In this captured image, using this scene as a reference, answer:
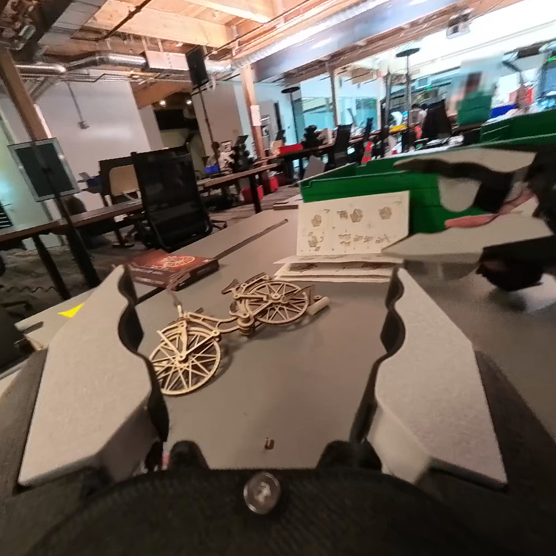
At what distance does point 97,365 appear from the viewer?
0.246ft

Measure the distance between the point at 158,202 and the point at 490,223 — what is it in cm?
215.2

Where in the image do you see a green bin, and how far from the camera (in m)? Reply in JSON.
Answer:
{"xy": [371, 185], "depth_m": 0.468}

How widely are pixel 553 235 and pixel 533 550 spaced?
21.8cm

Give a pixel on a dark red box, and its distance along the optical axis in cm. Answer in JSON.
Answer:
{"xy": [172, 272], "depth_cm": 46.9}

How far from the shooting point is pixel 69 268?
3694mm

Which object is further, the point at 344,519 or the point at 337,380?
the point at 337,380

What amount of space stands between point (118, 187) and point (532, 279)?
9.153ft

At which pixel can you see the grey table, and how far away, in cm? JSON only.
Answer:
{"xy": [524, 377], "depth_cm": 19.8}

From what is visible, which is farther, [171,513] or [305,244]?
[305,244]

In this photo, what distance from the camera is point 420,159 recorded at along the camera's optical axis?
275 millimetres

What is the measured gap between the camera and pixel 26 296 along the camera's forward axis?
2.908 m

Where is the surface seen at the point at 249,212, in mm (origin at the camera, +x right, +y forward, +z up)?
(-473, 4849, 1036)

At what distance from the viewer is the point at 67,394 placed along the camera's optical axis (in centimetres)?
6.7

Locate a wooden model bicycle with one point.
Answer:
[226,323]

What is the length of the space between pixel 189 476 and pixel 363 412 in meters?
0.150

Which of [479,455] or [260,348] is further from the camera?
[260,348]

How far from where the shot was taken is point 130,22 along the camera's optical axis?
4.731 metres

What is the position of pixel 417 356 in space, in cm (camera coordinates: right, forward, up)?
(3.8, 8.3, -2.2)

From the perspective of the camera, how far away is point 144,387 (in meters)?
0.070

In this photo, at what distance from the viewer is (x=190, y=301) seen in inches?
15.89
